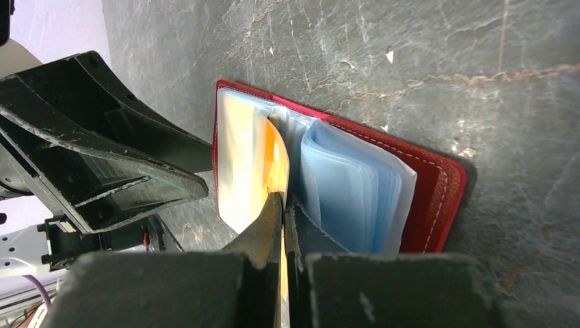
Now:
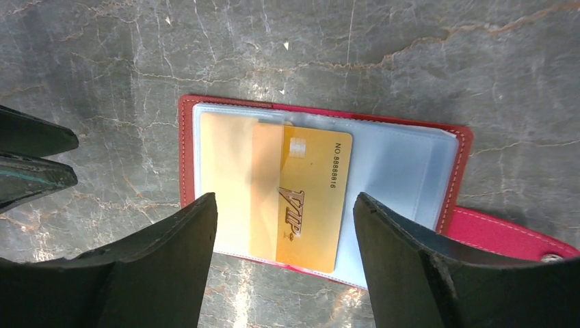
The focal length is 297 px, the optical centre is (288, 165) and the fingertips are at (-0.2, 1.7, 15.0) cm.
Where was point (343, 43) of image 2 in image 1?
[489, 34]
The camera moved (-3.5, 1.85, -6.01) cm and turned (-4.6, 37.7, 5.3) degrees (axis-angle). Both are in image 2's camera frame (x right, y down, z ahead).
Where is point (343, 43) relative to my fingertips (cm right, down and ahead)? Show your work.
In image 1: (489, 34)
Lens distortion: small
Corrected for the turn = (489, 34) rotated by (4.6, -37.7, -5.3) degrees = (260, 21)
Shift in x = 260 - 343 = -83 px
Pixels from centre = 260 - 288 = -28 px
Depth = (focal length · move right - pixels from centre · move ahead) / shift = (297 · (-3.5) - (-28) · (-6.01)) / (-83) = (-1039.5 - 168.28) / (-83) = -1207.78 / (-83) = 14.6 cm
Right of the camera = (x - centre x) · depth / focal length = (343 - 288) · 14.6 / 297 = 2.7 cm
Down from the camera = (y - centre y) · depth / focal length = (43 - 165) · 14.6 / 297 = -6.0 cm
Offset = (right, down, depth) - fingertips = (2.7, -6.0, 14.6) - (-0.2, 1.7, 15.0) = (2.9, -7.7, -0.4) cm
If I closed now, would that point be between the fingertips? no
